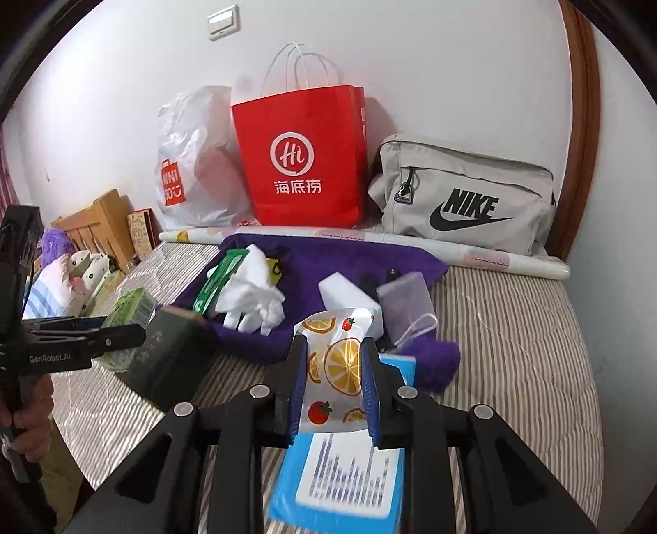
more distant of the fruit-print packet at x=337, y=365 / point x=444, y=293 = point x=444, y=293
lens-to-point x=239, y=194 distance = 501 millimeters
point x=499, y=193 depth from viewpoint = 331 millimeters
which farther point x=268, y=312 vs point x=151, y=446 = point x=268, y=312
point x=320, y=216 camera depth = 480 millimeters
